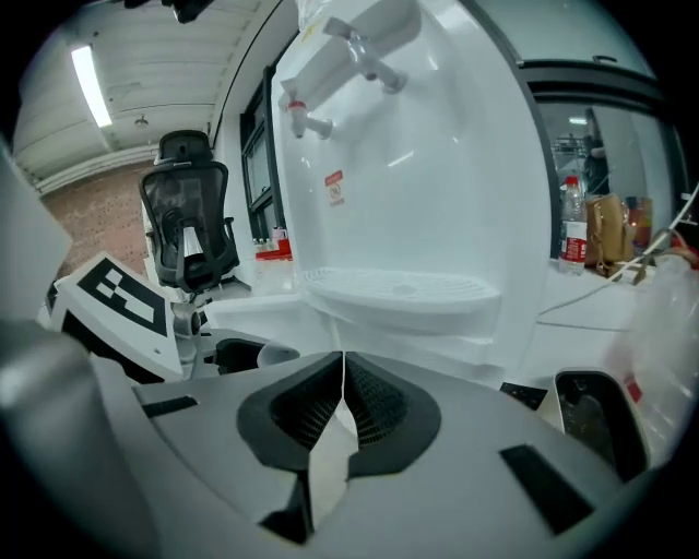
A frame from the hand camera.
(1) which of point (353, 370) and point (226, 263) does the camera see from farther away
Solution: Point (226, 263).
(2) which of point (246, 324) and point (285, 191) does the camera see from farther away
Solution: Point (246, 324).
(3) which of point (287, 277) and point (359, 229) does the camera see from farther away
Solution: Point (287, 277).
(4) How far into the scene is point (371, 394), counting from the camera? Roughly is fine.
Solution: ~0.08 m.
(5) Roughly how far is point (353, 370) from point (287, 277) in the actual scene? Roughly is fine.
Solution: ~0.34 m.
